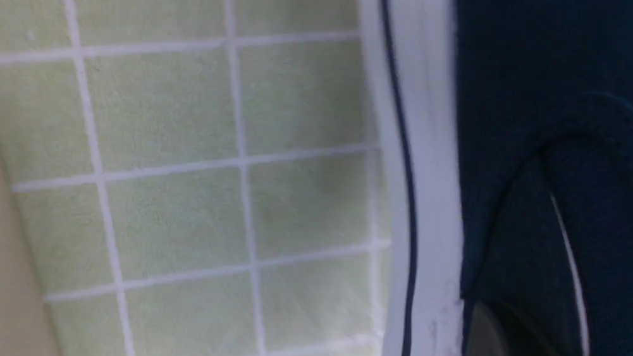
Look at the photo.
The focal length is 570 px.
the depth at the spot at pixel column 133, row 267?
20.5 centimetres
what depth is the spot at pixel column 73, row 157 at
19.2 centimetres
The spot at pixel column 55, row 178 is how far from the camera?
19.2 centimetres
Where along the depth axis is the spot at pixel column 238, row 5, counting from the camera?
19.5 centimetres
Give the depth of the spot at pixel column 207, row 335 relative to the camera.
21.8 centimetres
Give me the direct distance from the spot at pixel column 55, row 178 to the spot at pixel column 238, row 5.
8.5 centimetres
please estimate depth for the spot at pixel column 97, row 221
19.8 centimetres
